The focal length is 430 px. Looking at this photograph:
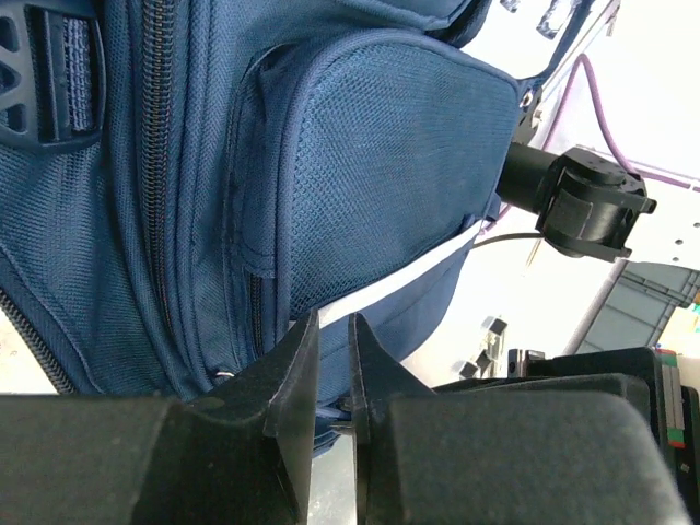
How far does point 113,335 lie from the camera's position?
0.487ft

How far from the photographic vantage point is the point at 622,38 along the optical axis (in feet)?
1.901

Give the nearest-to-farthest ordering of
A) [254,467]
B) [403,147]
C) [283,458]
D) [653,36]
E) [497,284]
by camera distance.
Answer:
[254,467]
[283,458]
[403,147]
[653,36]
[497,284]

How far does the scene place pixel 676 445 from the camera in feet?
0.431

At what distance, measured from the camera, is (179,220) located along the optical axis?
0.134 metres

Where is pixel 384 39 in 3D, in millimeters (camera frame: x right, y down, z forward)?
(11, -80, 149)

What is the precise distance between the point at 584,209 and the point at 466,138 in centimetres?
19.8

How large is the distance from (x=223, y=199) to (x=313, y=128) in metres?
0.038

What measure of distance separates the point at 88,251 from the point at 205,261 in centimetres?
3.5

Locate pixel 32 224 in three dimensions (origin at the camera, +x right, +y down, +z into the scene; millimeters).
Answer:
(-88, -12, 116)

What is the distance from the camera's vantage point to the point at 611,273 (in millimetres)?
2447

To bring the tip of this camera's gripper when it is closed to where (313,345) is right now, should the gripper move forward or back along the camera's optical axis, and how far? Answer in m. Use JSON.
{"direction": "back", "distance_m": 0.023}

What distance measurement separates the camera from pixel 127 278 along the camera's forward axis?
5.73 inches

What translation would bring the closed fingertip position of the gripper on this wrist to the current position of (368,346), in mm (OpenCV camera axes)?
(10, 1, -40)

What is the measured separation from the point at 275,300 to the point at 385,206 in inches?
2.73

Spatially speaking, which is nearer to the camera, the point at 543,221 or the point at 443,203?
the point at 443,203

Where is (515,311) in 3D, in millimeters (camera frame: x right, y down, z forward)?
(374, 100, 986)

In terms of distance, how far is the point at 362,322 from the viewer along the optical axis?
0.133m

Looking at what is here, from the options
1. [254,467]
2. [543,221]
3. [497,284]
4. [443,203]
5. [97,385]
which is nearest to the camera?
[254,467]

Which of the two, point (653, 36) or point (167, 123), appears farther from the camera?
point (653, 36)

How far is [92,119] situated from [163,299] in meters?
0.062

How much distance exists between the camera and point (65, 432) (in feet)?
0.105

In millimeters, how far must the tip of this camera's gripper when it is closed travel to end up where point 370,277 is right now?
53

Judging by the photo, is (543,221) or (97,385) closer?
(97,385)

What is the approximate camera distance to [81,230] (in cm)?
12.8

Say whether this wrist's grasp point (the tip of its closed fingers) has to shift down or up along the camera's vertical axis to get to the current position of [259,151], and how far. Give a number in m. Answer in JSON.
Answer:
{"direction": "up", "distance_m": 0.056}

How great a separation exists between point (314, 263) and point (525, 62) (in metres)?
0.208
